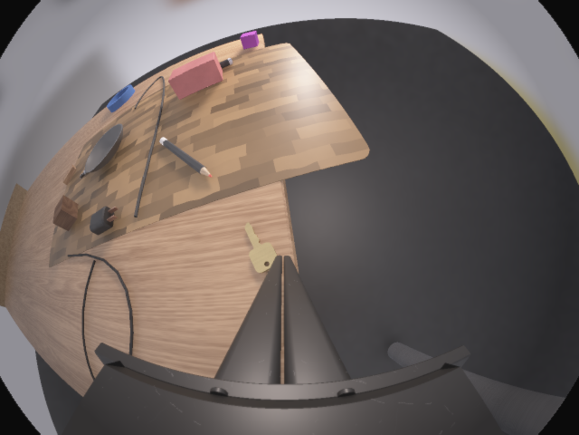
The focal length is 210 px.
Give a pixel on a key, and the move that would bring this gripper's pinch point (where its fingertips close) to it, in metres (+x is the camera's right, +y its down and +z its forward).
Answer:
(260, 251), offset (-0.018, -0.003, 0.009)

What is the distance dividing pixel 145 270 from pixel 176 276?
0.045m

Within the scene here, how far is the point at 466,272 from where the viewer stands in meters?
0.846

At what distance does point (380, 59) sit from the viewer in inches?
70.74

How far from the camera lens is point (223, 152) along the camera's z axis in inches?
8.22

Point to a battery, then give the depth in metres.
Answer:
(226, 62), 0.304 metres

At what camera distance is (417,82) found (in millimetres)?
1544

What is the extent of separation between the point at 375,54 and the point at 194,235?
2915mm

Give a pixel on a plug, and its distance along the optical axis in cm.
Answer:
(102,220), 18.0 cm

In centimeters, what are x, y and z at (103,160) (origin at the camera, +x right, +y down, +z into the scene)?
(-31.1, -9.5, 23.4)

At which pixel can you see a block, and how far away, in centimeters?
[195, 75], 25.9 centimeters

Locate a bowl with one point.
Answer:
[104,148]

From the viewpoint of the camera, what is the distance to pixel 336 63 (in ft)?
5.910

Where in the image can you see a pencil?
[185, 158]

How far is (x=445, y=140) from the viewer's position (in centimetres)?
121.3

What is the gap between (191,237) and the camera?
174 millimetres

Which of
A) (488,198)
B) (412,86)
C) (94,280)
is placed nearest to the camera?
(94,280)

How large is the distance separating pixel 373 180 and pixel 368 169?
9.0 cm

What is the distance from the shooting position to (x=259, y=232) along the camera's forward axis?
0.545ft

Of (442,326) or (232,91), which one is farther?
(442,326)

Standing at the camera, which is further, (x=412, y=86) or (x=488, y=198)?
(x=412, y=86)

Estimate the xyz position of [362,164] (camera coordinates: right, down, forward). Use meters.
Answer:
(0.462, -0.336, 1.217)

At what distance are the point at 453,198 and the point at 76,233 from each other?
1.648 metres
